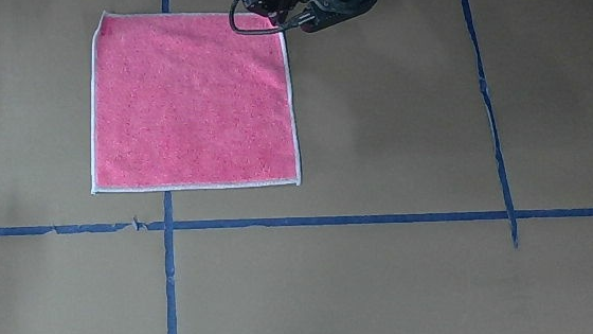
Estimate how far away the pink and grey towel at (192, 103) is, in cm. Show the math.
Edges: (91, 103), (294, 103)
Actual size ≈ 24.9 cm
Apparent size = 294 - 91 = 203 px
Focal length ≈ 730 px
Distance from the camera = focal length · actual size / apparent size = 730 · 24.9 / 203 = 89.5 cm
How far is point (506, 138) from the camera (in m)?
0.899
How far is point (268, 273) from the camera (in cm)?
81.8
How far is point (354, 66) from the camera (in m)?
0.932
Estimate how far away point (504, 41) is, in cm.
96.1
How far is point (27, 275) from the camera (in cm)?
80.6
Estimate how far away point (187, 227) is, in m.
0.833
